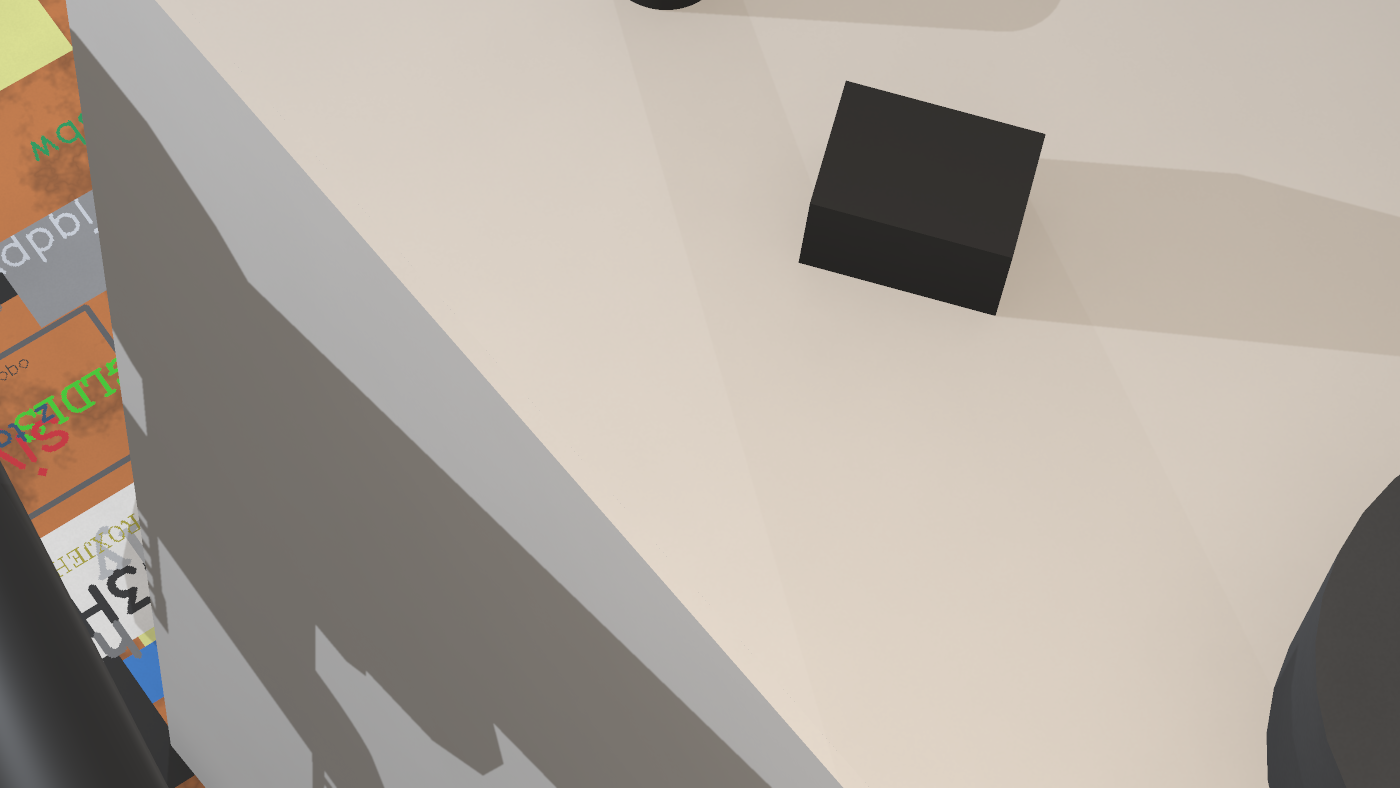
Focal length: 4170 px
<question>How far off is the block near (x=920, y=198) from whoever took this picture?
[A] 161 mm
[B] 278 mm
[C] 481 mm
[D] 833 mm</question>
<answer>[D]</answer>
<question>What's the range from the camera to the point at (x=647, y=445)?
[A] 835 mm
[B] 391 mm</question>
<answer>[A]</answer>
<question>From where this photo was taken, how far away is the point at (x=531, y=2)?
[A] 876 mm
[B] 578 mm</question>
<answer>[A]</answer>
